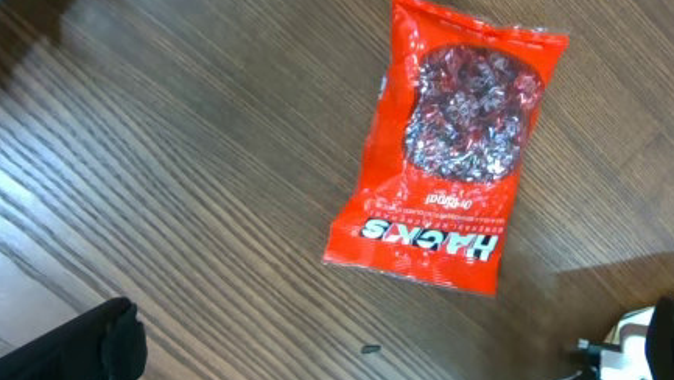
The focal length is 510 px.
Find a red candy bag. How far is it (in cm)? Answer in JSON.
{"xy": [417, 229], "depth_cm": 29.9}
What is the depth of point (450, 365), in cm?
34.7
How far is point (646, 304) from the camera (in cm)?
36.8
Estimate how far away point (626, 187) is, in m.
0.347
